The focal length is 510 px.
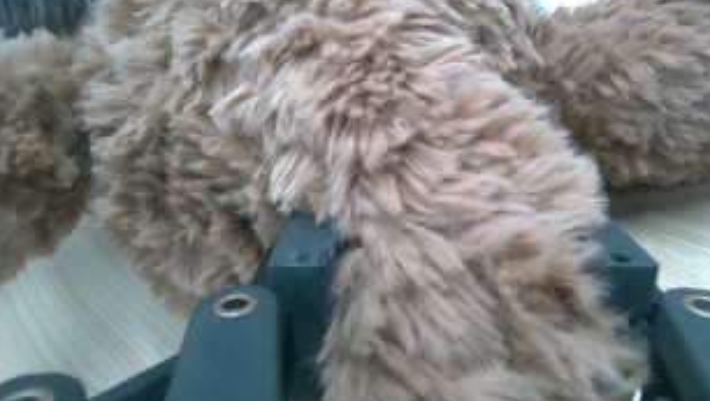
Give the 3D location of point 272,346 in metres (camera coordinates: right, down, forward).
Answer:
(-0.010, 0.018, 0.062)

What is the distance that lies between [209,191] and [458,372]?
53mm

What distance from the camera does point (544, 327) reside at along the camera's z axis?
0.219 ft

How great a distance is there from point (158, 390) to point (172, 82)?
52 mm

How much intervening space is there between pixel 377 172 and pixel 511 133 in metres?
0.022

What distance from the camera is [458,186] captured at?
7.4 centimetres

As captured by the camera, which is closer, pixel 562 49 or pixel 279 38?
pixel 279 38

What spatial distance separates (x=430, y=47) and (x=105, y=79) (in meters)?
0.062

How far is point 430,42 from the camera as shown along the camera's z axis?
0.083 m

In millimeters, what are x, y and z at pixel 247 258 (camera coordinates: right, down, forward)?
(-19, 10, 91)

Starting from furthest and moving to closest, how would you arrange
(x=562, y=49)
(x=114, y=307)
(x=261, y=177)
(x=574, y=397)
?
(x=114, y=307) → (x=562, y=49) → (x=261, y=177) → (x=574, y=397)

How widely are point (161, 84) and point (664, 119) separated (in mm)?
110

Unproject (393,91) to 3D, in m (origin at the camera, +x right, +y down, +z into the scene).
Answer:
(0.006, -0.017, 0.078)

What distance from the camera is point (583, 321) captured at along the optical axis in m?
0.068

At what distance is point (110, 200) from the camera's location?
0.100 m

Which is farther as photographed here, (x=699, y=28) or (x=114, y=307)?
(x=114, y=307)

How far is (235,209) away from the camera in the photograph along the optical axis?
9.1cm

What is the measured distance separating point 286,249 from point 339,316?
1.2 cm

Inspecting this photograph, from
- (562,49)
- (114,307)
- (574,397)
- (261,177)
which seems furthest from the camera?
(114,307)

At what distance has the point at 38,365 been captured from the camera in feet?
0.653

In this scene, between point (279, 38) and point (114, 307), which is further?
point (114, 307)

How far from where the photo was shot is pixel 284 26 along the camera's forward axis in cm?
8.4

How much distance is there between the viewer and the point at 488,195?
0.073 m
